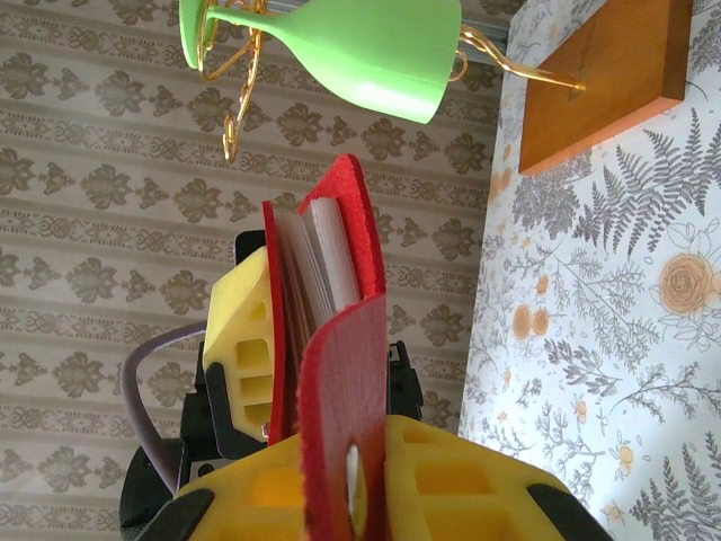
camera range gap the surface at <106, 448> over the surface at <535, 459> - 22cm
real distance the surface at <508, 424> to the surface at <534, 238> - 21cm
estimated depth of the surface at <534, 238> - 49cm
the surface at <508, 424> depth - 49cm
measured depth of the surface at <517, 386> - 48cm
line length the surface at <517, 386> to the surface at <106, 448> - 60cm
